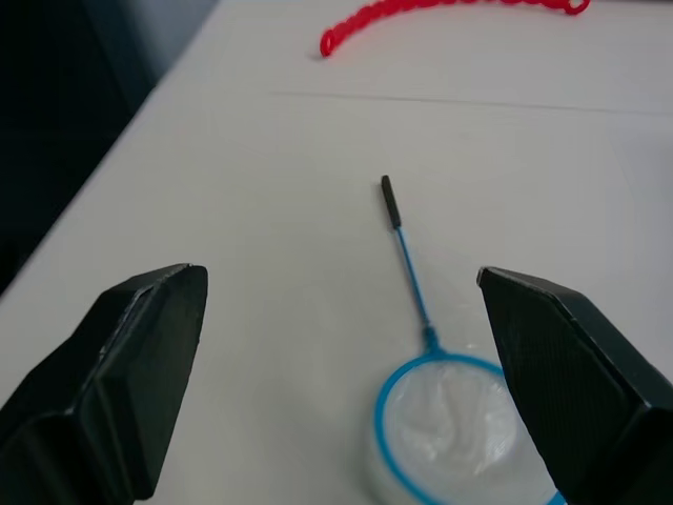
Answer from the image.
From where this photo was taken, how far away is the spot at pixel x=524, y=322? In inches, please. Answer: ~3.2 in
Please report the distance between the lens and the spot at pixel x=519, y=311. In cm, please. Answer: ~8.3 cm
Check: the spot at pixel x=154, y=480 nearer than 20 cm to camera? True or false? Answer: True
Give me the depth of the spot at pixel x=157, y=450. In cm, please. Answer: ~7.0 cm
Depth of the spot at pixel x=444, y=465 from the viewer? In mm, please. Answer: ~169 mm
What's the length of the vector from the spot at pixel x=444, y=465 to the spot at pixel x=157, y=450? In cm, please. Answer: ~13.7 cm
